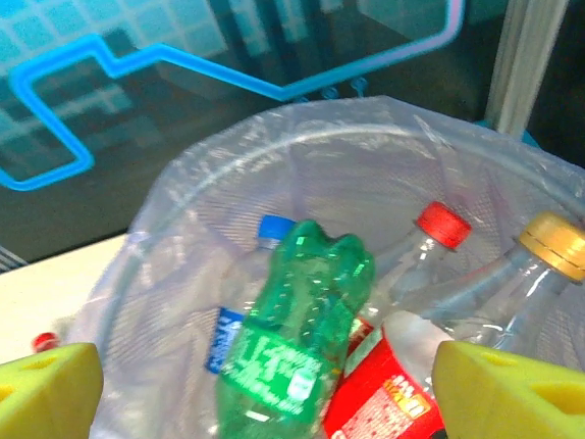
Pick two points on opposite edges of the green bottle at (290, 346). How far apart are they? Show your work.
Physical span: about 5.9 cm
Endpoints: (241, 324), (342, 369)
Apparent span = sqrt((342 - 241)^2 + (369 - 324)^2) = 111 px
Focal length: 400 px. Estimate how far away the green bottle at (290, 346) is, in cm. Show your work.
Depth = focal length * physical span / apparent span = 400 * 5.9 / 111 = 21.3 cm
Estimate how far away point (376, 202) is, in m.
0.296
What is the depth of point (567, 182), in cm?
18.1
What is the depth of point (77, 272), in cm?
63.0
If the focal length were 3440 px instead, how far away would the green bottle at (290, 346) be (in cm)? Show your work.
Depth = focal length * physical span / apparent span = 3440 * 5.9 / 111 = 182.8 cm
